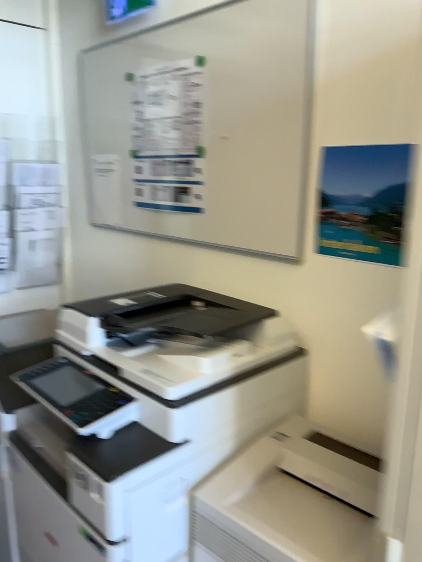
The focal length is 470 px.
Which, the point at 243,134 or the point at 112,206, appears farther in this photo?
the point at 112,206

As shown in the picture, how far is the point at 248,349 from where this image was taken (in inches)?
48.9

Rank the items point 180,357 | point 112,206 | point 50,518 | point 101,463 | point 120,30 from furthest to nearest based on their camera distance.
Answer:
point 112,206 → point 120,30 → point 50,518 → point 180,357 → point 101,463

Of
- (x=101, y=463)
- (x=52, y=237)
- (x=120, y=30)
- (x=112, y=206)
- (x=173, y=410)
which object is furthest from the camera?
(x=52, y=237)

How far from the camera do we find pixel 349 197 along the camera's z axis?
48.2 inches

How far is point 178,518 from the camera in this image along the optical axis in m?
1.08

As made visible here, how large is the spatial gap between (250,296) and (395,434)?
3.10ft

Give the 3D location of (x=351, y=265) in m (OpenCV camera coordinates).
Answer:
(0.39, -0.03, 1.29)

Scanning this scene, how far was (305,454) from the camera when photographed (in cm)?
111

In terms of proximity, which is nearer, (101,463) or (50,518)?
(101,463)

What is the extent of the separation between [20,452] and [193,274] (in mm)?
830

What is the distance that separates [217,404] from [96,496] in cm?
36

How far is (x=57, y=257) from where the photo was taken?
92.0 inches

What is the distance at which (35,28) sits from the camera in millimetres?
2145

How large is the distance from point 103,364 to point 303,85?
91cm

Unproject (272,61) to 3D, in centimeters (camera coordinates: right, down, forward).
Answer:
(18, -62, 137)

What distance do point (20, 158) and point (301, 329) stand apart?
1595mm

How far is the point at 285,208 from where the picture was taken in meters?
1.39

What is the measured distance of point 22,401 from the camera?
61.9 inches

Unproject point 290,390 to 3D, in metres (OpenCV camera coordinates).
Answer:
(0.23, 0.33, 1.34)

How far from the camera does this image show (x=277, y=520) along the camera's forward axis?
3.21ft

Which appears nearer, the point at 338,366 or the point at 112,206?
the point at 338,366

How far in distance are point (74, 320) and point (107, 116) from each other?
94 centimetres
